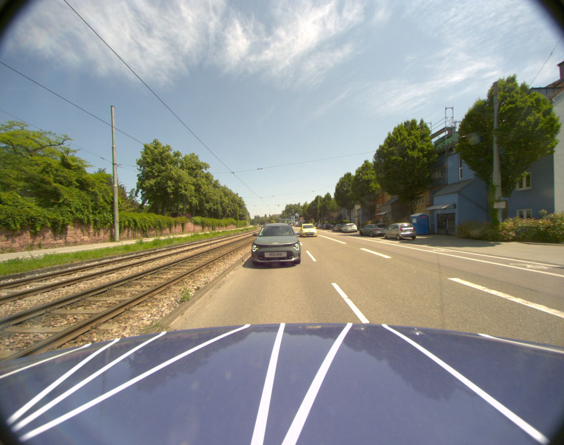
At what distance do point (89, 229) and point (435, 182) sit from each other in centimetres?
3441

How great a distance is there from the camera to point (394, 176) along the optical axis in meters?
22.4

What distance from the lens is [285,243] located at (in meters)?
6.98

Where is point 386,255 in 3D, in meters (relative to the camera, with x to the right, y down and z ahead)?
(4.82, 1.42, 9.26)

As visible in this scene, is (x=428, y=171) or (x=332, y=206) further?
(x=332, y=206)

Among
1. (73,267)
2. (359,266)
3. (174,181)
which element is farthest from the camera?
(174,181)

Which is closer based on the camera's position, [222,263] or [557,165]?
[222,263]

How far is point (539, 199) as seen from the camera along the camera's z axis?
1387cm

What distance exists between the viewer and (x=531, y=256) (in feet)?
29.8

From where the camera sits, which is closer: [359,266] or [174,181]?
[359,266]

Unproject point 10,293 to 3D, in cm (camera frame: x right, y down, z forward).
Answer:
(-762, 192, 553)

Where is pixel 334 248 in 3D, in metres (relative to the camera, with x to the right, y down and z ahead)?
(3.15, 1.47, 12.12)

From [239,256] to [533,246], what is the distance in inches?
682

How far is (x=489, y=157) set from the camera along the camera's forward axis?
1360 centimetres

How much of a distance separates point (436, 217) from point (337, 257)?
56.6 ft

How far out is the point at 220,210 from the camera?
53485mm

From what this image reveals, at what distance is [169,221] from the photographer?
2596 centimetres

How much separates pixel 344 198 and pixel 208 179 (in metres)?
32.0

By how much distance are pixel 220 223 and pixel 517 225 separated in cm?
4785

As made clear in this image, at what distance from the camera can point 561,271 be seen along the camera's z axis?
21.2 feet

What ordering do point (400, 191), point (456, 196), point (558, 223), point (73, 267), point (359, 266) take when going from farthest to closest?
point (400, 191) > point (456, 196) > point (558, 223) > point (73, 267) > point (359, 266)

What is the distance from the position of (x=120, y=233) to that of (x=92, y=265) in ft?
37.1

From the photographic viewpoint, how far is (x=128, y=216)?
61.3 feet
